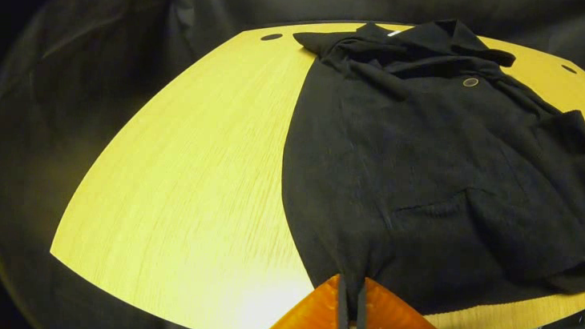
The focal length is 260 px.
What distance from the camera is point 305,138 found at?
0.23 meters

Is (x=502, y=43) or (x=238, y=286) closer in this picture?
(x=238, y=286)

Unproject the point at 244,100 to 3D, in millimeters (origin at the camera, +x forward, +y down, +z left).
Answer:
(312, -91, 65)

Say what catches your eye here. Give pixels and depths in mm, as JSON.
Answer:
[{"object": "garment", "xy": [437, 165], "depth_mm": 172}]

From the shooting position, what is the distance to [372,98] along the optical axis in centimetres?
25.8

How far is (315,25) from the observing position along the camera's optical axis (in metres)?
0.59

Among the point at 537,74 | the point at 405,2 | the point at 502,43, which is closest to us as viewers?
the point at 537,74

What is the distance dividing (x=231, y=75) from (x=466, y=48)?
1.204 feet

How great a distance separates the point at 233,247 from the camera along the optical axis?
167mm

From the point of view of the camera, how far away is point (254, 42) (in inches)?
20.76

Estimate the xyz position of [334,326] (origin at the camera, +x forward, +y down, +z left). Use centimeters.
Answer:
(8.5, 7.6, -1.3)

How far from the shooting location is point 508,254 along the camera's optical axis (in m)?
0.11

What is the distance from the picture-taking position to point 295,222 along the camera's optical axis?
6.80 inches

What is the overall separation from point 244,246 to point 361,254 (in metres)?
0.08

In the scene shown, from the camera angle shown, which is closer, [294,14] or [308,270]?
[308,270]

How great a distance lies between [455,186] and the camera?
0.501ft

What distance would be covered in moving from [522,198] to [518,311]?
0.319 feet

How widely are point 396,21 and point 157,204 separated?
866 mm
